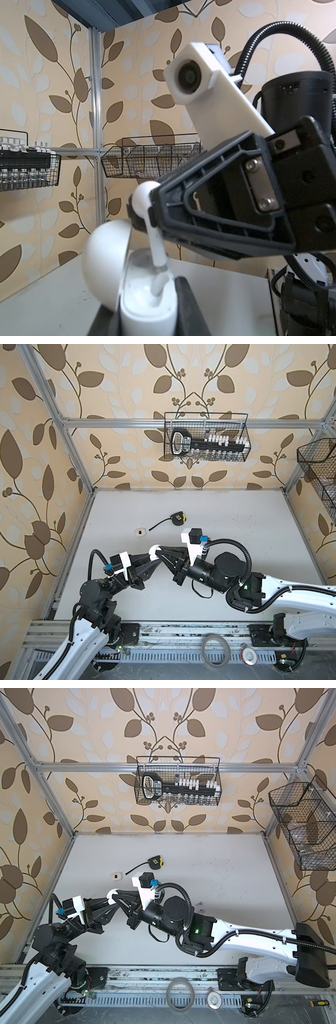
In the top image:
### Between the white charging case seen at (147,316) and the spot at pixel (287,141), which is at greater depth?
The spot at pixel (287,141).

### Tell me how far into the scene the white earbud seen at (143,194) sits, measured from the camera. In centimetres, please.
~8.7 cm.

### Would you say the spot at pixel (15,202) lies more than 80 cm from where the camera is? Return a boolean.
False

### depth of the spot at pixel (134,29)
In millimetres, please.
~901 mm.

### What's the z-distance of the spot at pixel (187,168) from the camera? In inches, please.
~3.9 in.

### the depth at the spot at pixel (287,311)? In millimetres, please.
~420 mm.

